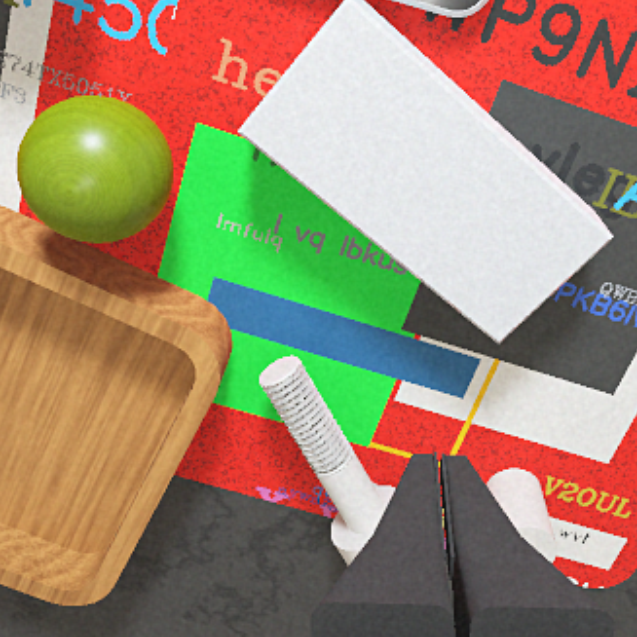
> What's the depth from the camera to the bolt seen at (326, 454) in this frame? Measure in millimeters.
265
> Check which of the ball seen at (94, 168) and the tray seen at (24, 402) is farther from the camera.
tray
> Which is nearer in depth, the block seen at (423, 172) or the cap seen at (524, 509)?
block
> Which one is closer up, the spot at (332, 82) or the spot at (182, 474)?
spot at (332, 82)
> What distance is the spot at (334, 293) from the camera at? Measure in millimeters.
260
